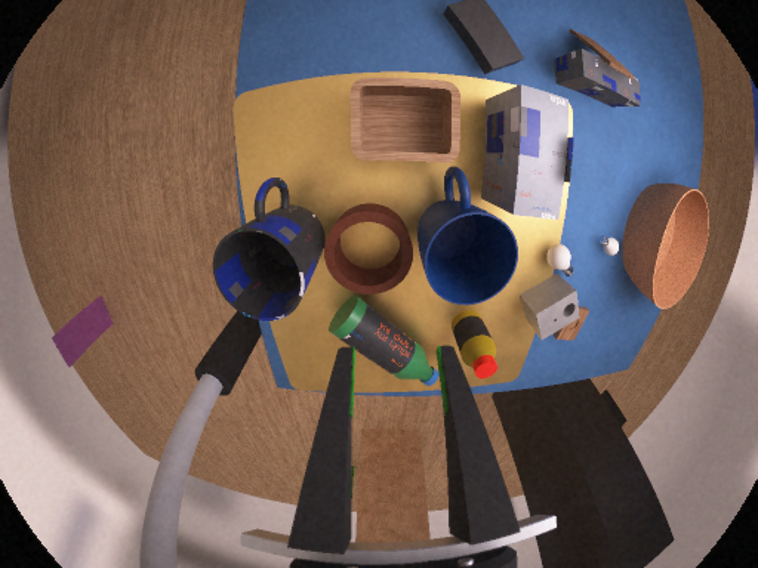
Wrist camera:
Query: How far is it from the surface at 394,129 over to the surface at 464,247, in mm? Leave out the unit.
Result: 171
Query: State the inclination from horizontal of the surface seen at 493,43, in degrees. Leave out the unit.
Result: 0
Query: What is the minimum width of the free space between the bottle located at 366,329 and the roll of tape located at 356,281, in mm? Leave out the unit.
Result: 19
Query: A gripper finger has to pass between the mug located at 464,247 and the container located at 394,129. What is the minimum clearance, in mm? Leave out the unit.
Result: 5
